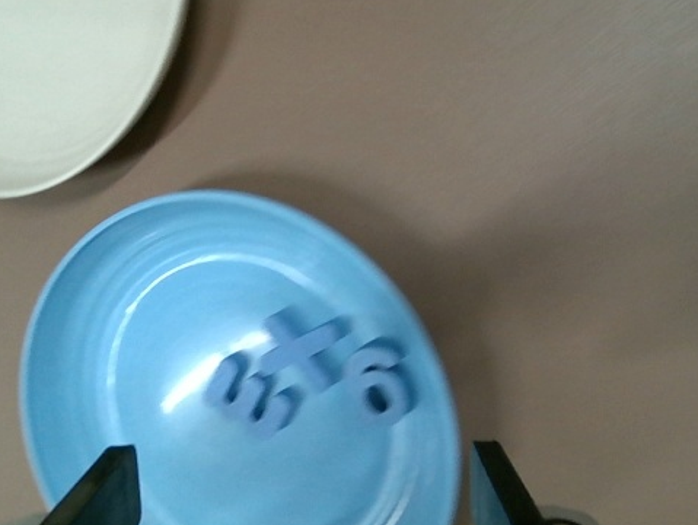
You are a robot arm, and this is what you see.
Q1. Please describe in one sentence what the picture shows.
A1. The picture shows a blue plate holding three blue character-shaped pieces on a brownish surface, with part of a pale plate at the upper left and two dark gripper fingers at the lower edge.

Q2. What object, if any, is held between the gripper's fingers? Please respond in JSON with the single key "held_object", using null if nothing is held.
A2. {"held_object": null}

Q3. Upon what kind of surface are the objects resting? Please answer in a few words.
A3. A plain brownish flat surface.

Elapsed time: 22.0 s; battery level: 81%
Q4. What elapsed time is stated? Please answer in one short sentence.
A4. The stated elapsed time is 22.0 s.

Q5. Determine the distance from the beige plate @ 21,25 to the blue plate @ 79,317. Tell me briefly.
A5. approx 141 millimeters

Q6. What's the camera depth reading for the beige plate @ 21,25? Answer in a sentence.
A6. I'd estimate 261 millimeters.

